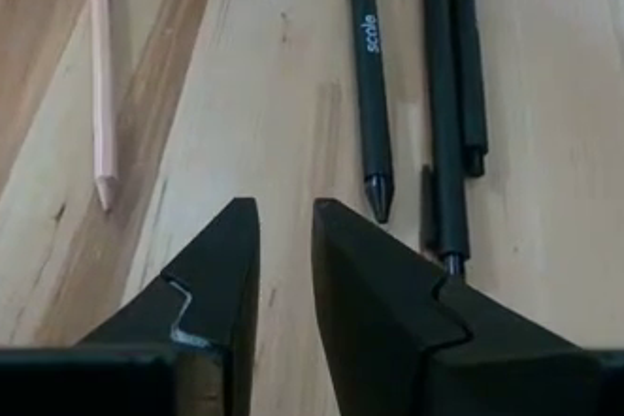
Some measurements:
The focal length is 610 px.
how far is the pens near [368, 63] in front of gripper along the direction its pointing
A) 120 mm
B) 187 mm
A)
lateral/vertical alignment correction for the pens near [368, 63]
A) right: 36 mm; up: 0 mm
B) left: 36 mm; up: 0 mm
A)
